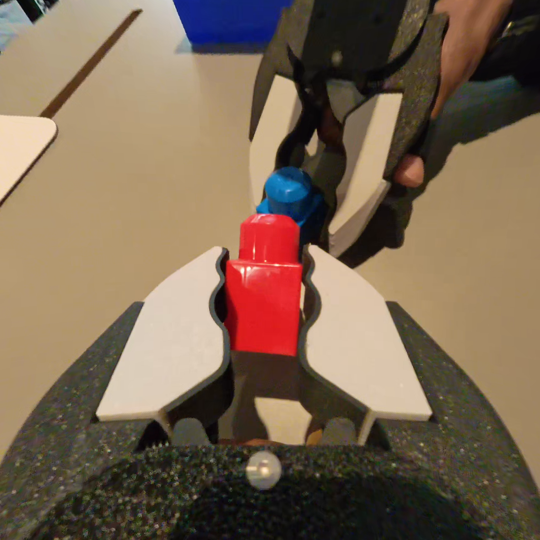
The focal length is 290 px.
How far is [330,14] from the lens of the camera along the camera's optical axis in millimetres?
150

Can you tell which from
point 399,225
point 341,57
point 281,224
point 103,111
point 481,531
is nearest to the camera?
point 481,531

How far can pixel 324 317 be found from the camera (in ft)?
0.292

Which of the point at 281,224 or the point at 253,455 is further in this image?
the point at 281,224

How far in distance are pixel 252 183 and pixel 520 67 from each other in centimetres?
21.9

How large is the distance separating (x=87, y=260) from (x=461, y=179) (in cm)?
29.6

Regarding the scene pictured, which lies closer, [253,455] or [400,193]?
[253,455]

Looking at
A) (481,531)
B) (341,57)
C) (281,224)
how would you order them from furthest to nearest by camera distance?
(341,57) → (281,224) → (481,531)

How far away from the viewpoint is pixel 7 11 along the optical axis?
2634mm

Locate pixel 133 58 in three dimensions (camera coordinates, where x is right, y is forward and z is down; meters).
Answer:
(-0.171, 0.364, -0.263)

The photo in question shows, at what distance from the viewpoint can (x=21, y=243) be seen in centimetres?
24.0

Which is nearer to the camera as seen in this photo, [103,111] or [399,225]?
[399,225]

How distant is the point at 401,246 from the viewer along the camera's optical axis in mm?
202

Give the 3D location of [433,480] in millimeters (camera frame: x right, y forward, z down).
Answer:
(28, 50, 37)

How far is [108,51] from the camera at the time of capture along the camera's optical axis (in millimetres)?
382

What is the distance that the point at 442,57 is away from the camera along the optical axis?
157mm

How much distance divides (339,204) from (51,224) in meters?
0.241

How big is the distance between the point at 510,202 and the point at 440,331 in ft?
0.379

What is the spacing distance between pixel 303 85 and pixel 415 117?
7.1cm

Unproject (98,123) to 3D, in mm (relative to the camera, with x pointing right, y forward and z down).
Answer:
(-183, 308, -155)

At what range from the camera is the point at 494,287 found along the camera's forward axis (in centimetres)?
18.1

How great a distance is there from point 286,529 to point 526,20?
0.289 m

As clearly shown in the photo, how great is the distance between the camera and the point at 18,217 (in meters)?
0.255
